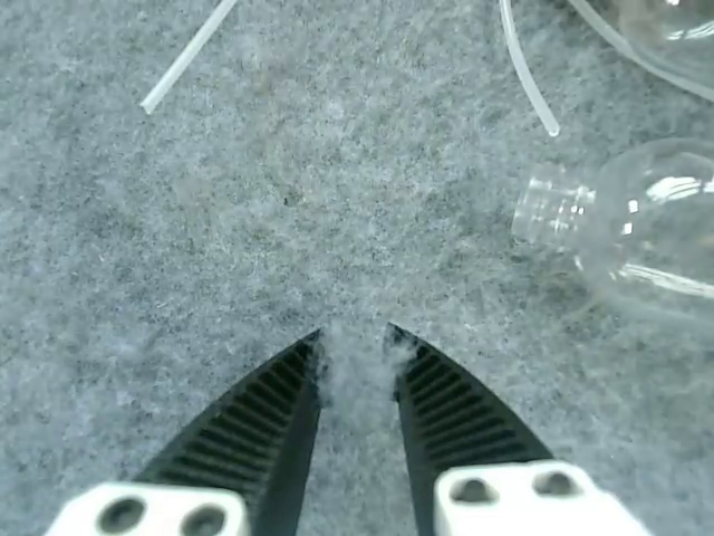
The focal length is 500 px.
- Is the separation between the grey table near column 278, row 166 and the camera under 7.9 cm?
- nope
